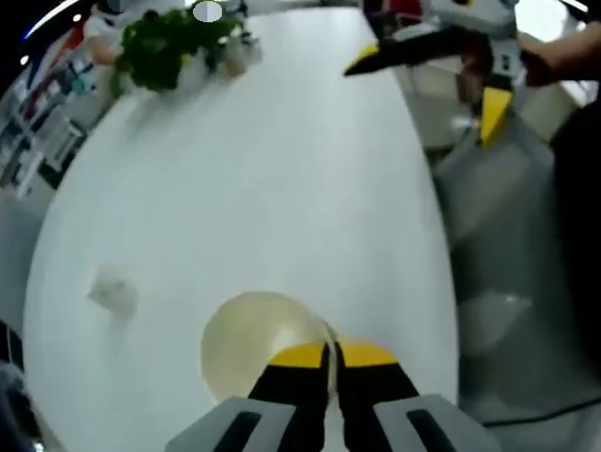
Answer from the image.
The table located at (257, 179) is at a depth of 0.345 m.
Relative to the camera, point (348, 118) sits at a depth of 0.392 m.
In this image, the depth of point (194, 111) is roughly 0.495 m.
